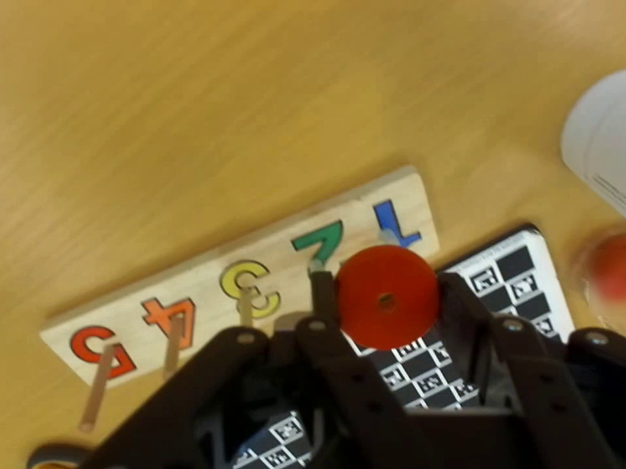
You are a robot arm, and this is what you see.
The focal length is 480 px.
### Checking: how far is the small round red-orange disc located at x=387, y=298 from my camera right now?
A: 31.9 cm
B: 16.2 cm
B: 16.2 cm

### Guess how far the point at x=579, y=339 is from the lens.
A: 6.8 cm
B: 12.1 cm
B: 12.1 cm

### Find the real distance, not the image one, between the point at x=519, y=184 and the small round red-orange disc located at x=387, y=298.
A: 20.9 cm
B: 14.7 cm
B: 14.7 cm

